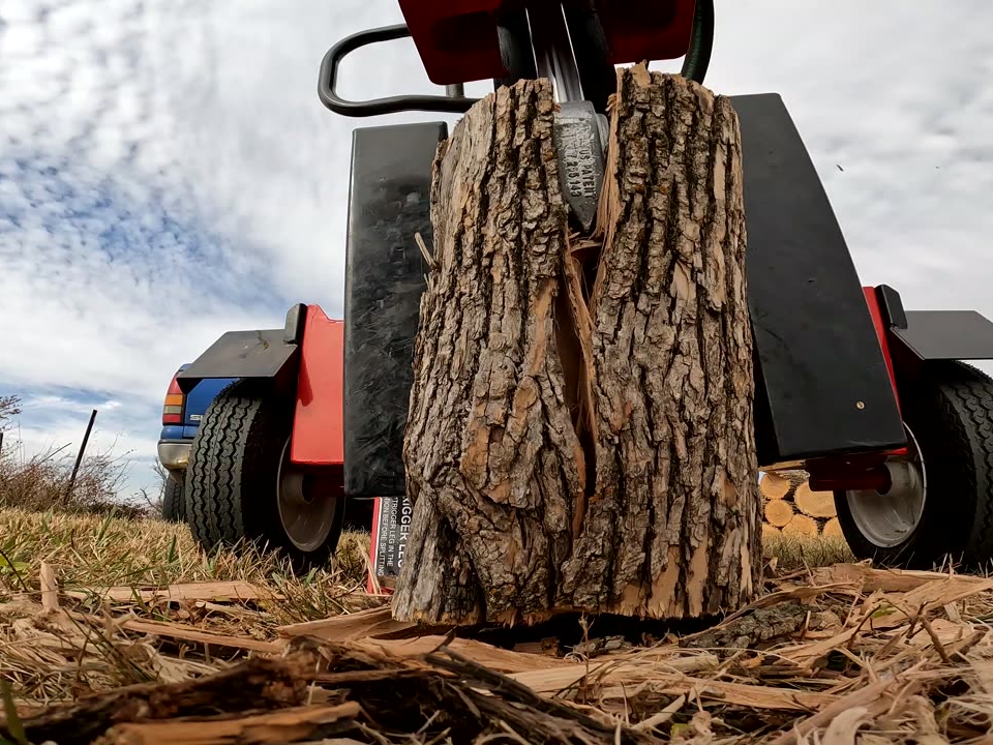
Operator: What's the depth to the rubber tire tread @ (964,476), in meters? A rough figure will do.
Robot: 2.2
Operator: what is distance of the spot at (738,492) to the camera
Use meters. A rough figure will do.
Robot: 1.6
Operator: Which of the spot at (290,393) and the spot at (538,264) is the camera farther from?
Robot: spot at (290,393)
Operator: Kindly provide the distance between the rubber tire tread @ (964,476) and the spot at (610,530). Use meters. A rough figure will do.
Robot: 1.1
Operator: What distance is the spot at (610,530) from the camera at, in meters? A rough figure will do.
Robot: 1.5
